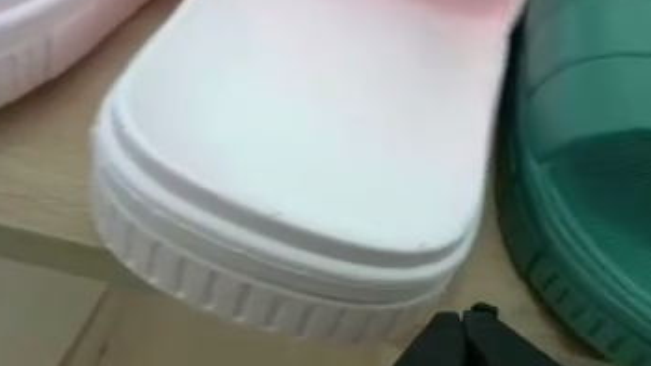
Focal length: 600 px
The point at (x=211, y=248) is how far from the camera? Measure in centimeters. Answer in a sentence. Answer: In this image, the depth of the point at (x=211, y=248) is roughly 10.0 centimeters.
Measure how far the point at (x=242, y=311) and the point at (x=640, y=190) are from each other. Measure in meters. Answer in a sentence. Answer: A straight line from the point at (x=242, y=311) to the point at (x=640, y=190) would be 0.102 meters long.
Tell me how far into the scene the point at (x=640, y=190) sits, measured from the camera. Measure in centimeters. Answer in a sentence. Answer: The range from the camera to the point at (x=640, y=190) is 14.3 centimeters.
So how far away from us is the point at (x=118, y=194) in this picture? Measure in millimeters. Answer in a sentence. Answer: Measured from the camera, the point at (x=118, y=194) is 106 millimeters away.
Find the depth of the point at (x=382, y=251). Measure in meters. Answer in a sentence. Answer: The point at (x=382, y=251) lies at roughly 0.102 meters from the camera.
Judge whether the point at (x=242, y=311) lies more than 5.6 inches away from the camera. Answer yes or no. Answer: no
